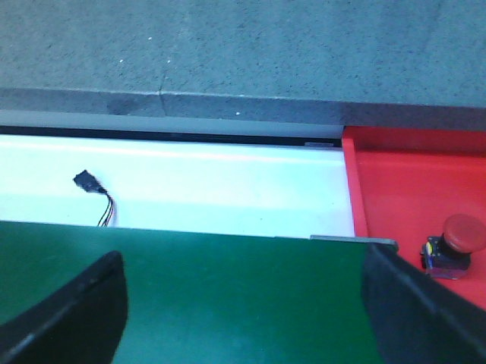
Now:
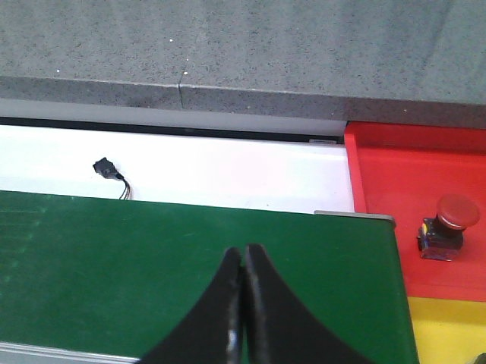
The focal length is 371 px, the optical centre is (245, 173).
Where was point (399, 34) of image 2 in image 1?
[400, 24]
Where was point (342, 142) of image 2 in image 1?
[340, 146]
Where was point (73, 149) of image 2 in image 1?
[50, 162]
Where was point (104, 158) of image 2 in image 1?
[84, 171]
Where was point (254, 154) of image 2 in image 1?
[246, 161]
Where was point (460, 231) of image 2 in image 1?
[467, 254]
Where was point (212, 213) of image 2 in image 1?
[200, 242]
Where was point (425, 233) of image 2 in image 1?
[430, 253]
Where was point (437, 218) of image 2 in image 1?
[442, 238]
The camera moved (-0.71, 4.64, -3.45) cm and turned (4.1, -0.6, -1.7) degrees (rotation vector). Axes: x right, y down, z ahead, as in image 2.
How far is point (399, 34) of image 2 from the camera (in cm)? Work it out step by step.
Match in image 1: (400, 24)
Lens distortion: small
Without the rotation = (400, 24) rotated by (-4.1, 0.6, 1.7) degrees = (404, 58)
Parallax in y = 58 - 34 = 24 px
Pixels from centre = 58 - 173 = -115 px
Depth = (focal length · move down - pixels from centre · move ahead) / parallax = (371 · 4.64 - (-115) · (-3.45)) / 24 = (1721.44 - 396.75) / 24 = 1324.69 / 24 = 55.2 cm
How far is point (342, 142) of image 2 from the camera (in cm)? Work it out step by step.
Match in image 1: (340, 146)
Lens distortion: small
Without the rotation = (340, 146) rotated by (-4.1, 0.6, 1.7) degrees = (344, 175)
Parallax in y = 175 - 142 = 33 px
Pixels from centre = 175 - 173 = 2 px
Depth = (focal length · move down - pixels from centre · move ahead) / parallax = (371 · 4.64 - 2 · (-3.45)) / 33 = (1721.44 - (-6.9)) / 33 = 1728.34 / 33 = 52.4 cm
